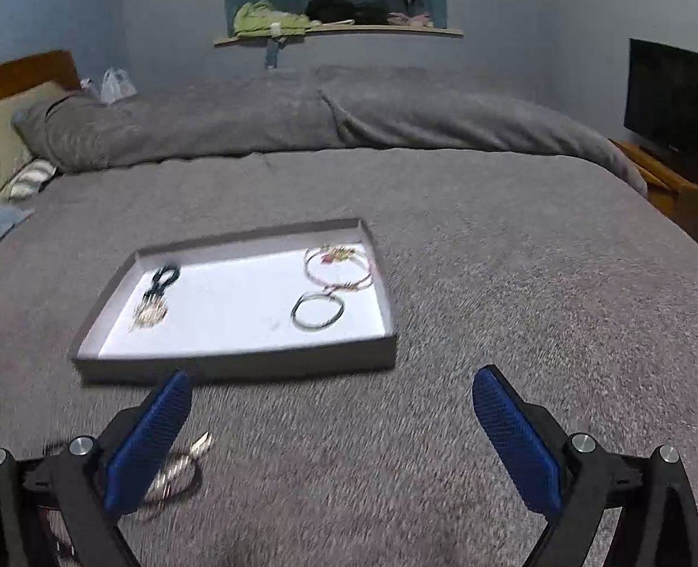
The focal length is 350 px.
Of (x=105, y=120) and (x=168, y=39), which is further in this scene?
(x=168, y=39)

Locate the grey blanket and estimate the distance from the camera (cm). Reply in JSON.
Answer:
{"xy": [504, 255], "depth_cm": 38.0}

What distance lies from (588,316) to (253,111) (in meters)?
0.798

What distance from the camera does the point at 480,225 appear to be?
440mm

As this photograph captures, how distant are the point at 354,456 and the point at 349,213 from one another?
1.153 feet

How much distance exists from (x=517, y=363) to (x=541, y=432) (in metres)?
0.205

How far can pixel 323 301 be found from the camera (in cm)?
33.4

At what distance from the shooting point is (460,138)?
27.74 inches

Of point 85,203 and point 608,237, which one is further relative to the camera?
point 85,203

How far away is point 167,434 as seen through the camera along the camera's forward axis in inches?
3.38

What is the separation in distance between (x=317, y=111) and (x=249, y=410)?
2.257 ft

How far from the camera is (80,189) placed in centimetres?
69.9

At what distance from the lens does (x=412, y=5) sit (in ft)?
6.676

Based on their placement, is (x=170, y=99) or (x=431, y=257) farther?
(x=170, y=99)

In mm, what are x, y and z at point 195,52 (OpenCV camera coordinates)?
(-1002, -1537, 1794)

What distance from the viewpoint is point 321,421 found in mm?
229

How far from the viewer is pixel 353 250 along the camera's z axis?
39.2cm

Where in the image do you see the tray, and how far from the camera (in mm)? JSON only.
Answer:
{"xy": [242, 358], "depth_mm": 243}

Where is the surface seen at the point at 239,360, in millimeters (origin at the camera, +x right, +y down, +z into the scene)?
(-80, 57, 244)
